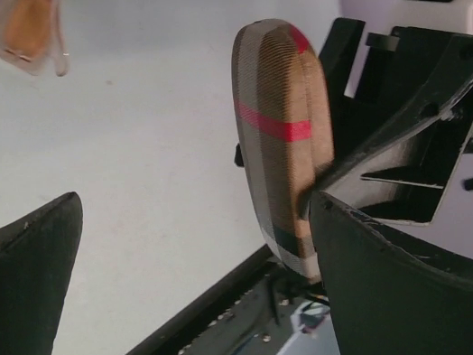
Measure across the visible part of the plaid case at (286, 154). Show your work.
Real span ≈ 13.8 cm
Endpoints: (271, 20), (301, 275)
Apparent span = sqrt((301 - 271)^2 + (275 - 20)^2) = 257 px
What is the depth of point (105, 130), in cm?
34.7
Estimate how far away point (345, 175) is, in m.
0.188
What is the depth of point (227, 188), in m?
0.471
